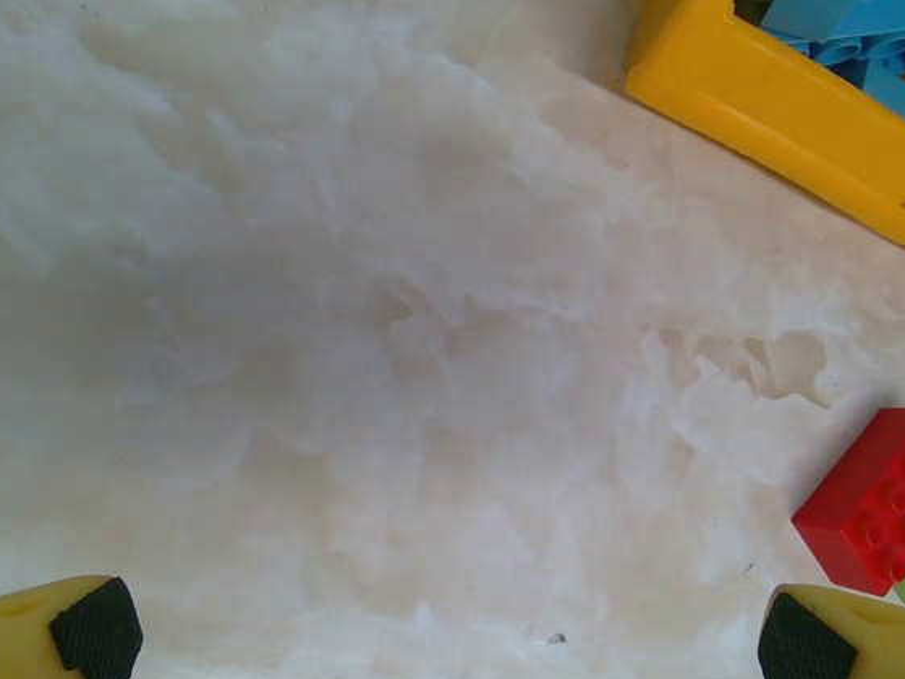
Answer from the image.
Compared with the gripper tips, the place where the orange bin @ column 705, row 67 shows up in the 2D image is higher.
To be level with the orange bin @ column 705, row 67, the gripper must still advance 12 cm.
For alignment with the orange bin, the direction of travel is right.
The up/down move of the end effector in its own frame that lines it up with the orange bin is 7 cm up.
